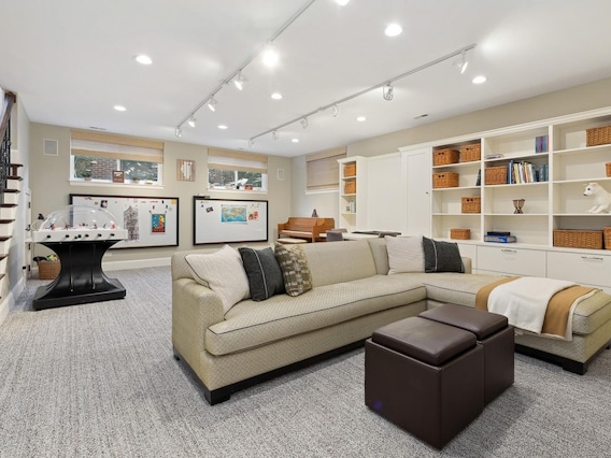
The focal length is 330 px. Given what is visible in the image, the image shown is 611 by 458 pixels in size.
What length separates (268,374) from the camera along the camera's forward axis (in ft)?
6.95

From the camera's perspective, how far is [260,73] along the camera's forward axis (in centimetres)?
349

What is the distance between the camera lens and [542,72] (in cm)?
329

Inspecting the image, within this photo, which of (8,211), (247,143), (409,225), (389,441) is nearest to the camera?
(389,441)

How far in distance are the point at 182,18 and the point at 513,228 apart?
4.35 m

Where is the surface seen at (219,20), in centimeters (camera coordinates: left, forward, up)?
(65, 257, 160)

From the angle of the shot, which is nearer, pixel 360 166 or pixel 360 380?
pixel 360 380

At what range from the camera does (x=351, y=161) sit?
6.23m

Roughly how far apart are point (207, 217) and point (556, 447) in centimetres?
679

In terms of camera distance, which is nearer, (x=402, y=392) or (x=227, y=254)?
(x=402, y=392)

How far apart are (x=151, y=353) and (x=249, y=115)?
3562mm

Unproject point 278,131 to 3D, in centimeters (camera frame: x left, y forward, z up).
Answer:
(48, 593, 174)

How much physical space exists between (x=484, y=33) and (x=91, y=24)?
3132 millimetres

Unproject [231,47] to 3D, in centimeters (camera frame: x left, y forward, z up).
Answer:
(65, 297, 161)

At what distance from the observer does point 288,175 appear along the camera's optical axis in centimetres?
843

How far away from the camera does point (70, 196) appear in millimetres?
5926

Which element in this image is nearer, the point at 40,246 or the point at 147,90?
the point at 147,90

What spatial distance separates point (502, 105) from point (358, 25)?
9.16 ft

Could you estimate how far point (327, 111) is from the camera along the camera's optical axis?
15.3ft

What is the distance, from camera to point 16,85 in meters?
4.02

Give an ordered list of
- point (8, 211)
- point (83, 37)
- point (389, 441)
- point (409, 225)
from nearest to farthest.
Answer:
point (389, 441) → point (83, 37) → point (8, 211) → point (409, 225)

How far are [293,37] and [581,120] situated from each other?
3201mm

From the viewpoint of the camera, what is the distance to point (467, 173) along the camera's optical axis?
15.6 feet
